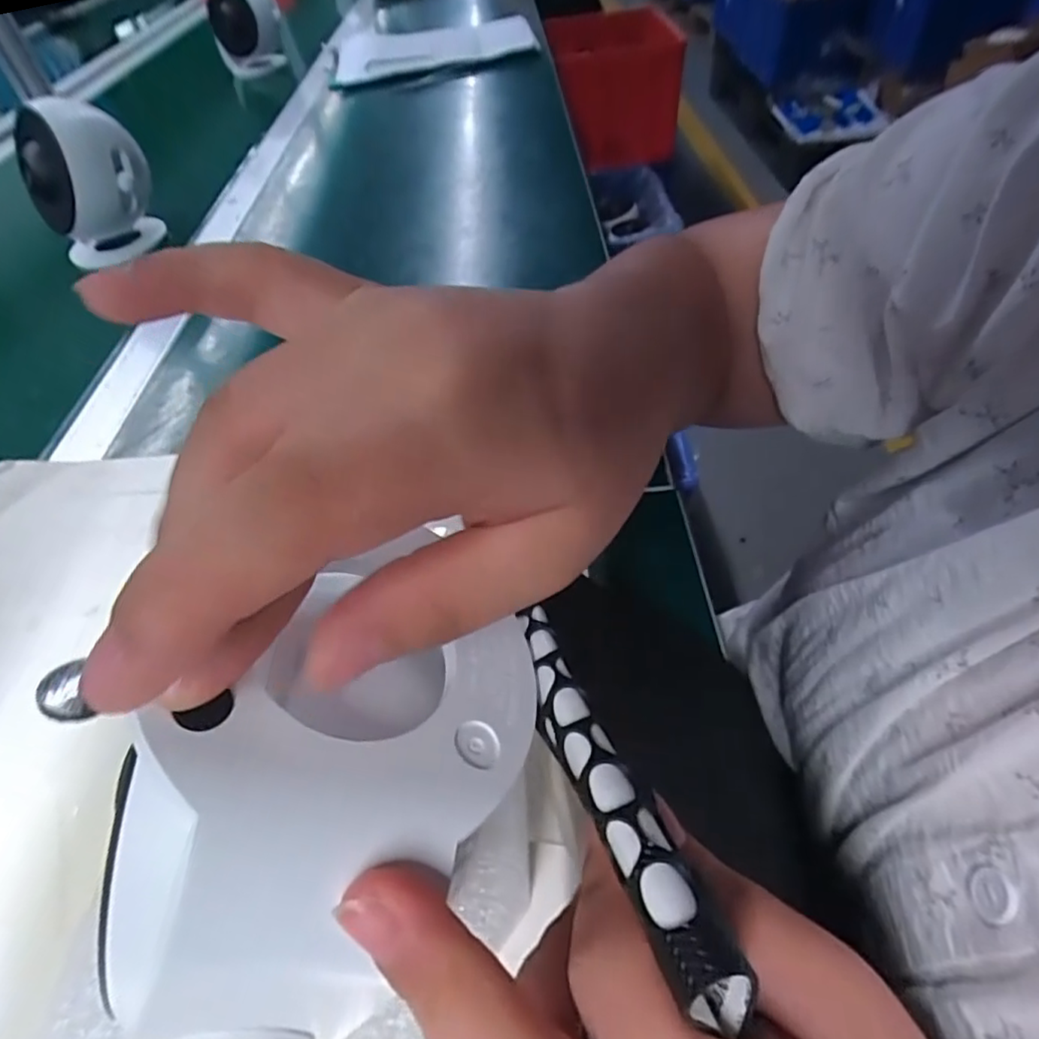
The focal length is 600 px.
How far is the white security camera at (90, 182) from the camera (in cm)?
54.9
